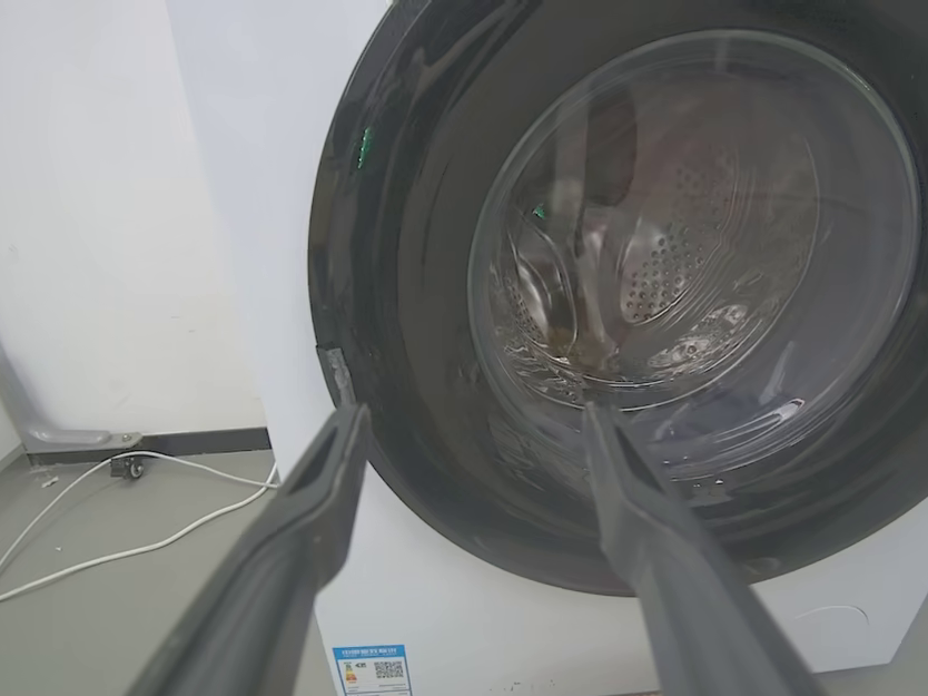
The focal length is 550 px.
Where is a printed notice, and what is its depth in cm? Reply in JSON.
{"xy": [374, 675], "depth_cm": 55.1}
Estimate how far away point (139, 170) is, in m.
0.858
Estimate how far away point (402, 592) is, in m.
0.495
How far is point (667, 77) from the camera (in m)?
0.323
